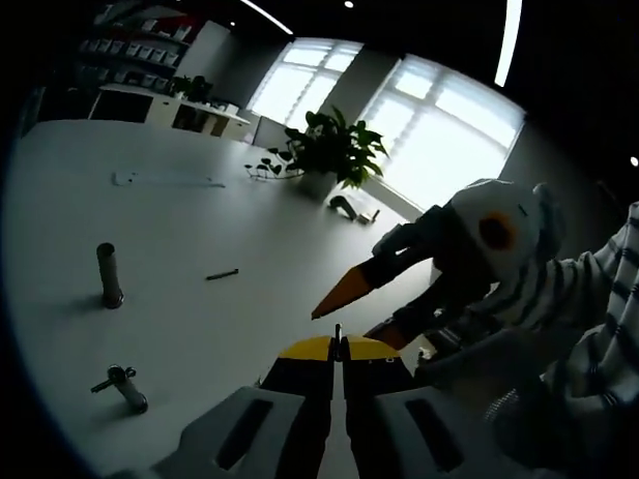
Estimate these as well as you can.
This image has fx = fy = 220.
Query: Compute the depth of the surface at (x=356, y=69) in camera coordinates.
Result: About 229.7cm from the camera.
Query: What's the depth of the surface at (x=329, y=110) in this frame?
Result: Its depth is about 255.8cm.
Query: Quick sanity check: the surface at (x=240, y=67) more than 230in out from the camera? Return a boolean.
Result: False
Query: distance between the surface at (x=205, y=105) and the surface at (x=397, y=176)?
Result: Approximately 300.4cm.
